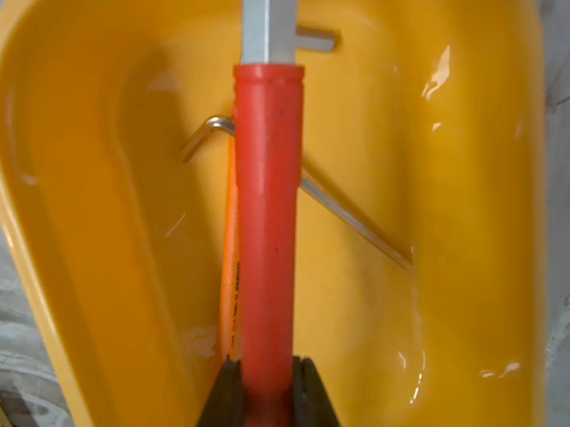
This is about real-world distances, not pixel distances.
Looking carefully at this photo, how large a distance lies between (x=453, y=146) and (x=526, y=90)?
0.125ft

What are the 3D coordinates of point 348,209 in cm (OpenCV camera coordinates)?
(3.2, -0.3, 17.6)

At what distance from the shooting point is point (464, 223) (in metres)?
0.156

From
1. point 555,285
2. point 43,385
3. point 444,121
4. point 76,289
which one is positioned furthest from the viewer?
point 555,285

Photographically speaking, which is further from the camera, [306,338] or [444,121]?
[306,338]

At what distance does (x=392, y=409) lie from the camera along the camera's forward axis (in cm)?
21.1

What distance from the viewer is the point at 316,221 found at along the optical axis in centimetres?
17.5

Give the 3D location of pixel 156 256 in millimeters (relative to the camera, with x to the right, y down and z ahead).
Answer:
(-63, 19, 164)

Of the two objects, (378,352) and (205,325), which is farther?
(378,352)

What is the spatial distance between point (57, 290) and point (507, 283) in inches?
6.41

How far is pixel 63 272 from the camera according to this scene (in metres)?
0.109

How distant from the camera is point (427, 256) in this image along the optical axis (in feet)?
0.605

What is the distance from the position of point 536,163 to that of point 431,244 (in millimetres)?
68

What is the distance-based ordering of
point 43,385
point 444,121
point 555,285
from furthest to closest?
point 555,285 → point 43,385 → point 444,121

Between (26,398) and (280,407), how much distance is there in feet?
0.568

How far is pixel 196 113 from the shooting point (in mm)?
149

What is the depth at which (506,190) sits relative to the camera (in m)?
0.132

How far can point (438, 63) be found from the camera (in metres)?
0.144

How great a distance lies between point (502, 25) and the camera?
0.370ft

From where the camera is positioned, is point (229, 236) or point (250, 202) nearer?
point (250, 202)

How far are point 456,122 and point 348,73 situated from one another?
5.1 centimetres

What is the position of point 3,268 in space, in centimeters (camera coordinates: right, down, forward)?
(-13.5, 2.4, 15.9)

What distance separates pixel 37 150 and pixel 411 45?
151 millimetres
